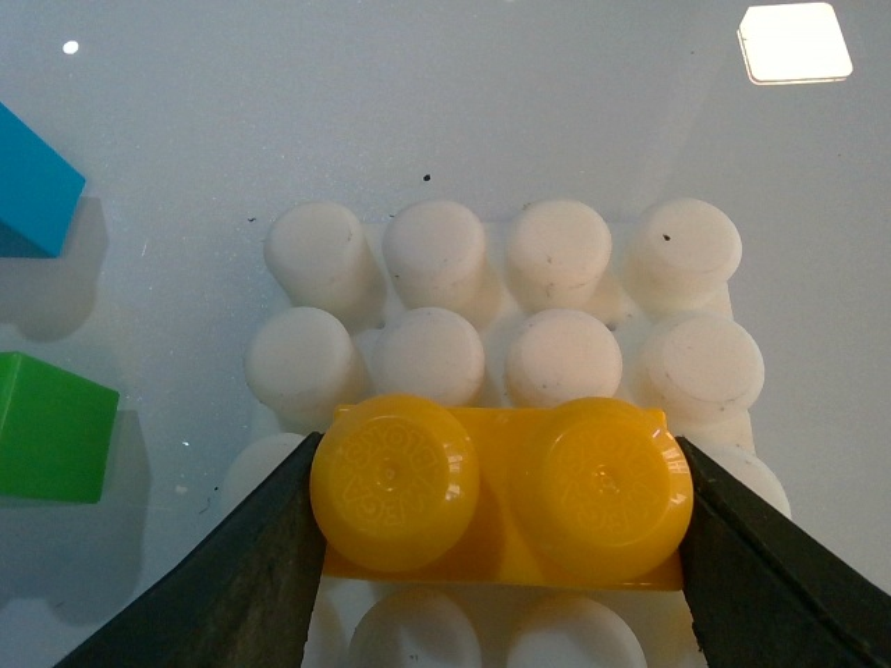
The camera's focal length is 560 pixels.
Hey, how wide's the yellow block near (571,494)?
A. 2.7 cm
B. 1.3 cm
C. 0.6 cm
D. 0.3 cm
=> A
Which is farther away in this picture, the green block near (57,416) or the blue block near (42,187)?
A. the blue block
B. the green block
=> A
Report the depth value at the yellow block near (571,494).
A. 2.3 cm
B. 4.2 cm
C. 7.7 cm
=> C
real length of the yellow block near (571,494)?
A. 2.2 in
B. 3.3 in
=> A
